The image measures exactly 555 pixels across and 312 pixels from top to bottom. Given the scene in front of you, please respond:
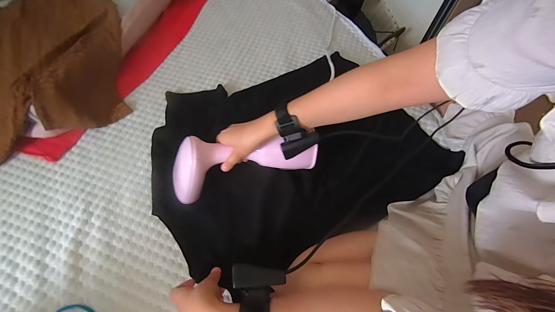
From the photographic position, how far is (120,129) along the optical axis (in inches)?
22.95

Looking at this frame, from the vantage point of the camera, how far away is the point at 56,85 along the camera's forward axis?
1.730 feet

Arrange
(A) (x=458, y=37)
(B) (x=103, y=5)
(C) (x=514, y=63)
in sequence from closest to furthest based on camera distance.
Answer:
(C) (x=514, y=63) < (A) (x=458, y=37) < (B) (x=103, y=5)

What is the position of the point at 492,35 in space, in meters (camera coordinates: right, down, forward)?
(0.193, -0.108, 0.220)

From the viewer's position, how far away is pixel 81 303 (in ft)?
1.346

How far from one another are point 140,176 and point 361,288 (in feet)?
1.547

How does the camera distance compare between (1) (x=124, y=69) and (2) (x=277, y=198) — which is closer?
(2) (x=277, y=198)

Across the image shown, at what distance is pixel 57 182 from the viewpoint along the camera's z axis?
1.695 feet

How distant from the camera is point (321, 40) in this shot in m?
0.748

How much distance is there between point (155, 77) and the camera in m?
0.666

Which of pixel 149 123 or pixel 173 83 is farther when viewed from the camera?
pixel 173 83

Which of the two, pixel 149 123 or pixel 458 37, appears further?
pixel 149 123

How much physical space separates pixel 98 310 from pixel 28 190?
0.995ft

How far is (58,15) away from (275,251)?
795mm

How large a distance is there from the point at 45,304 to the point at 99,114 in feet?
1.256

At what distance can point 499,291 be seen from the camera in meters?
0.194

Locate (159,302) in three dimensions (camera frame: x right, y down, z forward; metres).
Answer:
(-0.198, 0.246, 0.412)

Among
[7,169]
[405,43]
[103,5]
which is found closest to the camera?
[7,169]

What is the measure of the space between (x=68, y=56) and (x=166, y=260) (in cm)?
49.8

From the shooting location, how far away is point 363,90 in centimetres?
33.9

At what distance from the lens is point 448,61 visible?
24.6 centimetres

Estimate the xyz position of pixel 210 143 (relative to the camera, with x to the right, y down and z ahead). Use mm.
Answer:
(-125, -22, 456)

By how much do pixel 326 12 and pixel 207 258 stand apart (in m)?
0.810
